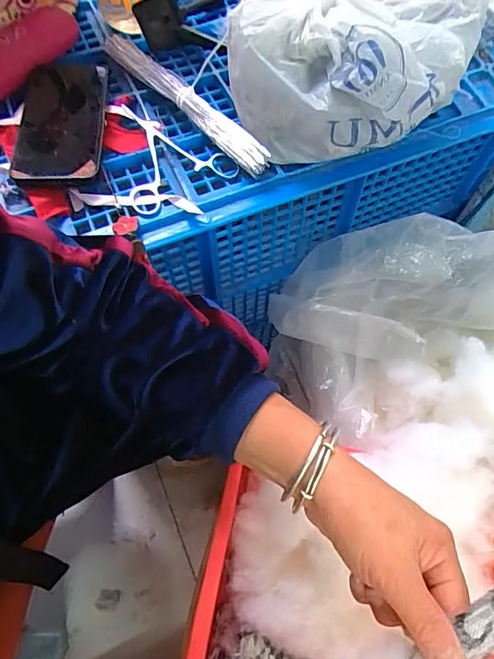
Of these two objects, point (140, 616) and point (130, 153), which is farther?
point (140, 616)

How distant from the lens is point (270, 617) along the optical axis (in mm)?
375

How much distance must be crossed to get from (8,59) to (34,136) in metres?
0.101

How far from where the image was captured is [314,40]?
1.247 ft

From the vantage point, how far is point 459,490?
0.375 m

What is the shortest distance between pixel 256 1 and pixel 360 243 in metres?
0.246

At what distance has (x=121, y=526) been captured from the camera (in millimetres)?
778

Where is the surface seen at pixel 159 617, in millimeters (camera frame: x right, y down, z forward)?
(-142, 471, 728)

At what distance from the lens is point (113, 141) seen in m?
0.464

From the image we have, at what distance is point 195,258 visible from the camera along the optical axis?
0.481 metres

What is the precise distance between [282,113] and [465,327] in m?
0.346

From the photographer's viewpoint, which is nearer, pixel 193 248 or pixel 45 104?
pixel 193 248

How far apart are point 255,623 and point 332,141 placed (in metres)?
0.436

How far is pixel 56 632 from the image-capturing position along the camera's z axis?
69.2 cm

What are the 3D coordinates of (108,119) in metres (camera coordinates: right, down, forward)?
(-0.142, -0.215, 0.462)

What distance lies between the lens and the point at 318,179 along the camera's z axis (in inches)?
17.47

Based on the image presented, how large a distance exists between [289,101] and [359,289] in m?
0.214

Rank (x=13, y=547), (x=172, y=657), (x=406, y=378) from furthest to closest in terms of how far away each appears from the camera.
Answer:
(x=172, y=657) → (x=406, y=378) → (x=13, y=547)

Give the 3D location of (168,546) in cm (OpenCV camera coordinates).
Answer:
(-13.5, 37.6, 77.1)

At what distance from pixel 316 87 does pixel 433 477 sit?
0.363 m

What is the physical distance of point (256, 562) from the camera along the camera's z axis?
391mm

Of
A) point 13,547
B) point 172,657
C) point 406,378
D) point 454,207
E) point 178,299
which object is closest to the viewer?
point 178,299
